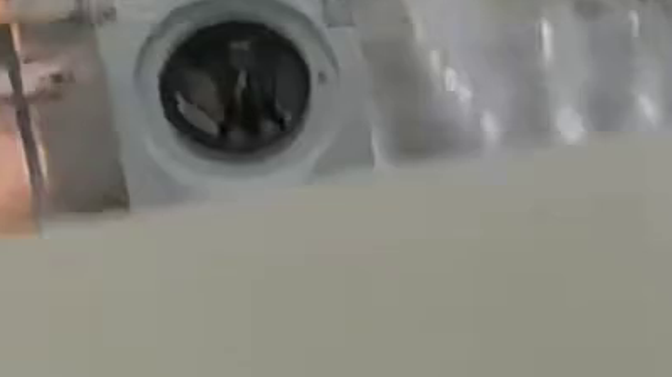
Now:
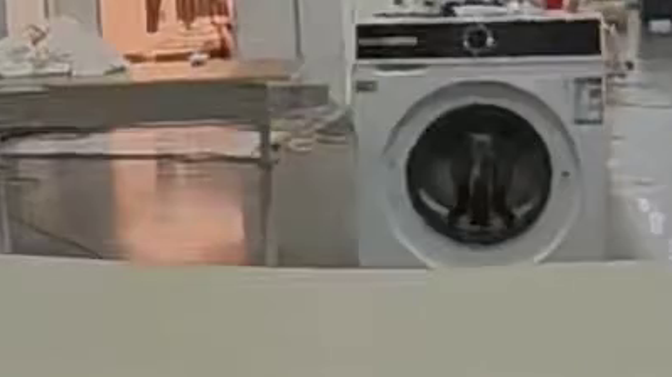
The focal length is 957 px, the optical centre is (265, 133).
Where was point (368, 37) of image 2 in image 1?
out of view
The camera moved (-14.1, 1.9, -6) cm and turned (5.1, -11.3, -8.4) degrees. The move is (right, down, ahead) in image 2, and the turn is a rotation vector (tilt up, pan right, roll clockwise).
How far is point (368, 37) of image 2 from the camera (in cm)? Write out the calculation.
Match in image 1: out of view, so can't triangulate
Depth ≈ 225.4 cm
